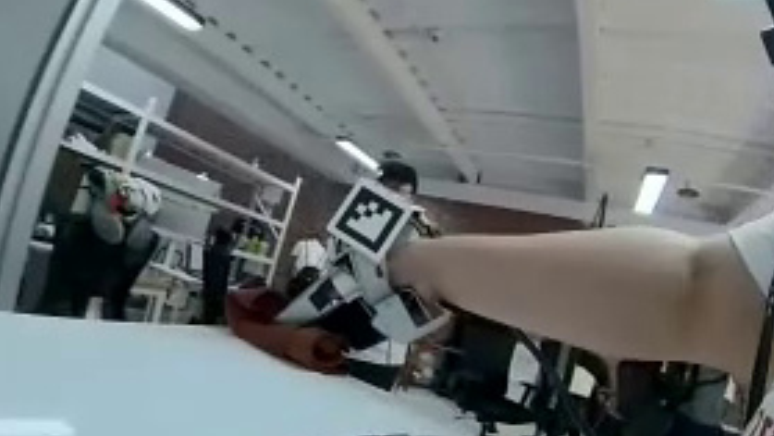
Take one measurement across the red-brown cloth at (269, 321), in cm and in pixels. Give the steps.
Real size ≈ 14.2 cm
Edge pixels: (226, 300), (343, 358)
Apparent size = √((343 - 226)² + (358 - 300)²) = 131 px
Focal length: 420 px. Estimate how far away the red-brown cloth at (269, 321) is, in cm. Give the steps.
Depth = focal length × real size / apparent size = 420 × 14.2 / 131 = 45.5 cm
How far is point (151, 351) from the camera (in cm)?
31.1
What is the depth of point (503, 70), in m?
3.084
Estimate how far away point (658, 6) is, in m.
1.903
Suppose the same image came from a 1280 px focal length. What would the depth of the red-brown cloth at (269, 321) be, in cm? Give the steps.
Depth = focal length × real size / apparent size = 1280 × 14.2 / 131 = 138.7 cm
